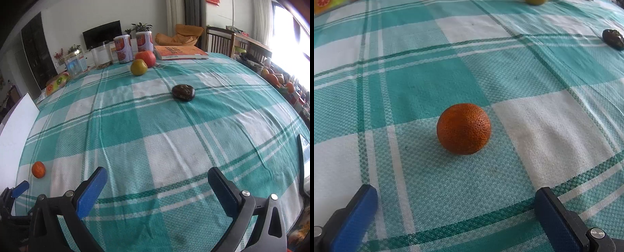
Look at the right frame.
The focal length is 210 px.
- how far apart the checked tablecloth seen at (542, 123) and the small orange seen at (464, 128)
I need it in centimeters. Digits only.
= 6.8
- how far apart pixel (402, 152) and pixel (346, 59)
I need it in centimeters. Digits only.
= 14.8
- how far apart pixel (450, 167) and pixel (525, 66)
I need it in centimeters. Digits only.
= 13.1
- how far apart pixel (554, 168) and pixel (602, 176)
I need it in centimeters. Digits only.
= 4.1
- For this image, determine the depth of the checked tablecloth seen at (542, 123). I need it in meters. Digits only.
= 0.151
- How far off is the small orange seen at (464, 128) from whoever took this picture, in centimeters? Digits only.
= 11.6
